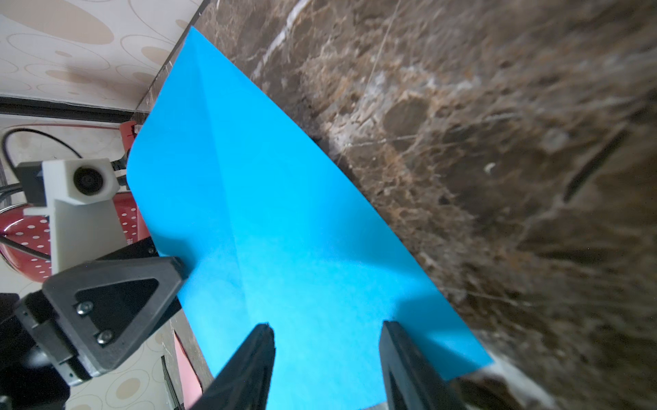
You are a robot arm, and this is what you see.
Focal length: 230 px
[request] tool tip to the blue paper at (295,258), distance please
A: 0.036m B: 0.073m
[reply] A: 0.036m
